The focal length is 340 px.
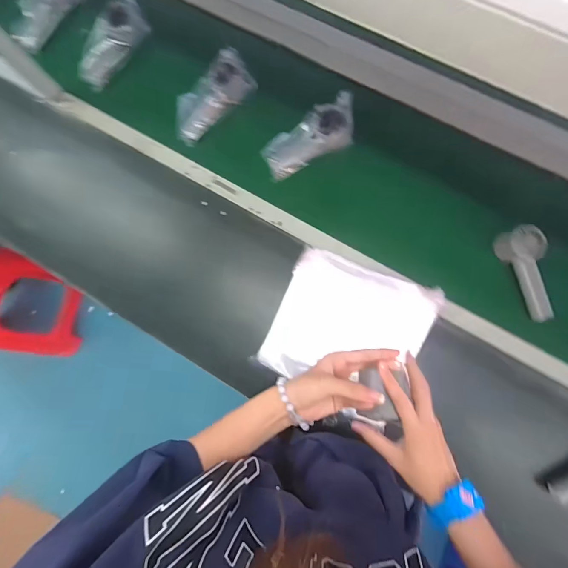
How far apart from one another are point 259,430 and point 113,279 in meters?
0.608

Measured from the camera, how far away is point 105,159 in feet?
2.537

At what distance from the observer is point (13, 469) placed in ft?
4.289

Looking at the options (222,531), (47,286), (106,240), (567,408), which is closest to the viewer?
(222,531)

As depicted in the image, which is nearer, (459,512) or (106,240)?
(459,512)

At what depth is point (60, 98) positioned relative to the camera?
706 millimetres

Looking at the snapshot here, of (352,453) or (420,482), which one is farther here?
(352,453)

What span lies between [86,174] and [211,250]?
34.6cm

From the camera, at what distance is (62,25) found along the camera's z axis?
74.7 cm

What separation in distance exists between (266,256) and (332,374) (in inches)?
25.06

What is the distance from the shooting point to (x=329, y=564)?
30.7 cm

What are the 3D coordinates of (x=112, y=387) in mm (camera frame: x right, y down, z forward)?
(-738, 444, 1466)

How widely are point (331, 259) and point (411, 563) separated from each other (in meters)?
0.437

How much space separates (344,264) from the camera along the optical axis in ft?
2.038

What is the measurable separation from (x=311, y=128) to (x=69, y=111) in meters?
0.516

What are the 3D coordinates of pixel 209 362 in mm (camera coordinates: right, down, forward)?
(-216, 228, 985)

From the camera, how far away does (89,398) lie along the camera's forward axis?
1433mm

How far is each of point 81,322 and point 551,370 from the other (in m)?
1.434

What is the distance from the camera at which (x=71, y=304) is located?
1.253 metres

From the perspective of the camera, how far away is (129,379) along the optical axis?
1.495 meters

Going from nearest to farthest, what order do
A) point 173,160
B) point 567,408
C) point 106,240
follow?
1. point 567,408
2. point 173,160
3. point 106,240

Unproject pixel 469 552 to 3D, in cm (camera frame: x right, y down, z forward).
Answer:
(19.3, 27.9, 35.5)

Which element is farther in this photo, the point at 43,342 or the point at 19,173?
the point at 43,342
